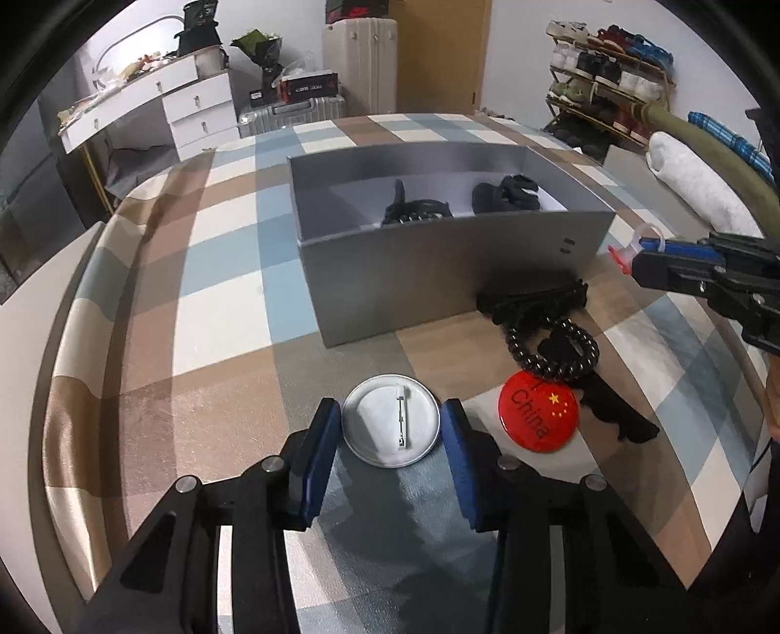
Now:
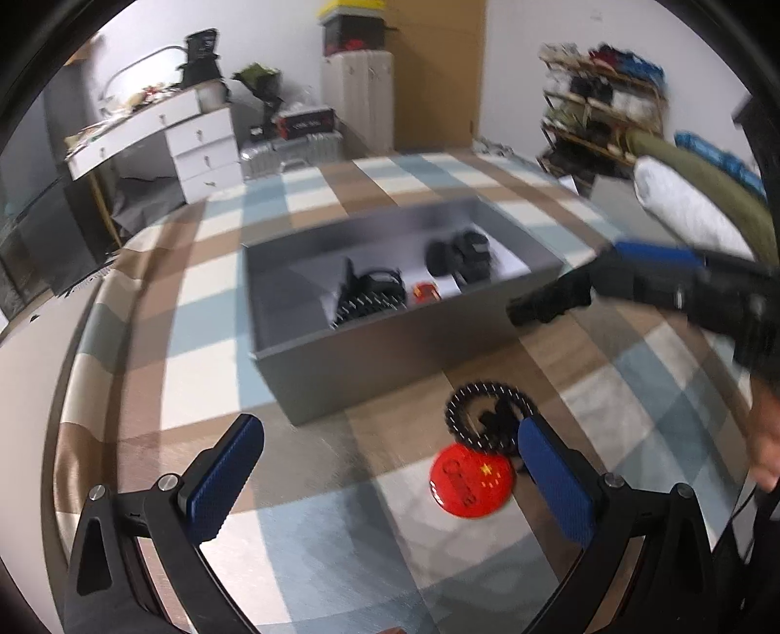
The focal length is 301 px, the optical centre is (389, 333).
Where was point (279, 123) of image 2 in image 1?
[279, 87]
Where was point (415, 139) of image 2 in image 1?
[417, 106]
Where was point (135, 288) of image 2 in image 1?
[139, 233]
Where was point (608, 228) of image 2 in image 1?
[622, 194]
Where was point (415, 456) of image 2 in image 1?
[479, 384]
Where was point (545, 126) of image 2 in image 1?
[550, 99]
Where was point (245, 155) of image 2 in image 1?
[244, 119]
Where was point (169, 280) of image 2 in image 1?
[178, 223]
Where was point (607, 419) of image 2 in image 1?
[646, 361]
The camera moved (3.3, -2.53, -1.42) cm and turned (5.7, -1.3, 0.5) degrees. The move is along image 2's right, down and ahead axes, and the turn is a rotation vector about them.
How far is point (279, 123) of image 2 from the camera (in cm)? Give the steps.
Same point in image 1: (279, 87)
Lens distortion: too large to triangulate
Depth: about 101.9 cm
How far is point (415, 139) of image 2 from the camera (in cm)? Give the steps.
Same point in image 1: (417, 106)
Lens distortion: too large to triangulate
Depth: about 184.4 cm
